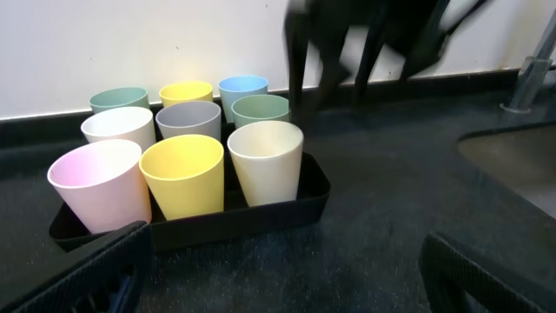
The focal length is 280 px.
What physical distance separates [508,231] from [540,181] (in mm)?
135

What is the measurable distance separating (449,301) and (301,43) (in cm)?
15.9

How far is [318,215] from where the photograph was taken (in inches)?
11.23

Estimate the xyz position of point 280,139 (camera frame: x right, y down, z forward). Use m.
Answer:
(0.009, -0.018, 0.292)

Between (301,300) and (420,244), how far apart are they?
13.2 centimetres

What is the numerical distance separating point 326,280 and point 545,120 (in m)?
0.531

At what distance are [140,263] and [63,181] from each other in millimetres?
197

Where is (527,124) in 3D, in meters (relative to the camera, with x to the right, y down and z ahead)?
(0.437, -0.055, 0.477)

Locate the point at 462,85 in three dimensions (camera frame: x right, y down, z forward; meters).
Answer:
(0.393, -0.147, 0.575)

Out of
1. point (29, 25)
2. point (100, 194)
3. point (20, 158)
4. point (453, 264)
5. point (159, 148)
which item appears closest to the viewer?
point (453, 264)

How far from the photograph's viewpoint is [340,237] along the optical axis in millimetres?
279

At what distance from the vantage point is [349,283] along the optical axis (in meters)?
0.238

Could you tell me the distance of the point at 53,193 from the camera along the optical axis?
13.67 inches

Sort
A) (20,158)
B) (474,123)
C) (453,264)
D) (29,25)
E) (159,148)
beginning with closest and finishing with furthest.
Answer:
(453,264) → (159,148) → (29,25) → (20,158) → (474,123)

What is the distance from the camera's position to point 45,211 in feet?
1.053

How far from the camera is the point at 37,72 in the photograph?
0.397m

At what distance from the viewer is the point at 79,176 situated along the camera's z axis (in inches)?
10.18

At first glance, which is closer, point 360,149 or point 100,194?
point 100,194

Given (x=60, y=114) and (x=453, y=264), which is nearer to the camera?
(x=453, y=264)

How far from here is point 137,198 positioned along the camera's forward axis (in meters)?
0.253

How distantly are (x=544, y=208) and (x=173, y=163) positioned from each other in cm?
41.0

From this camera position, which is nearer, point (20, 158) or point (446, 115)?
point (20, 158)

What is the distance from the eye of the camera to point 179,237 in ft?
0.853
